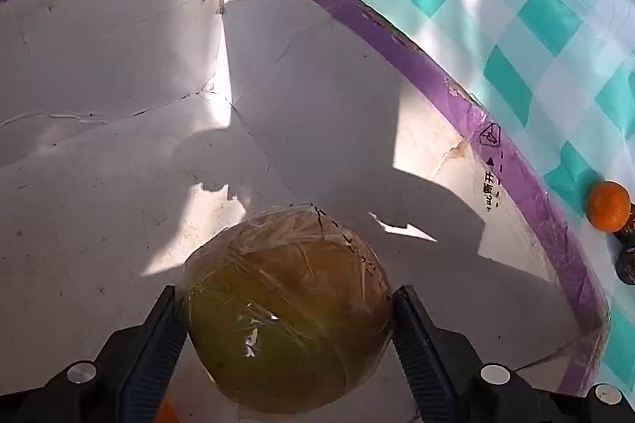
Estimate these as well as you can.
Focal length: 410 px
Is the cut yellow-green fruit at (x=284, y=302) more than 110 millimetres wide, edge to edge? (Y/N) N
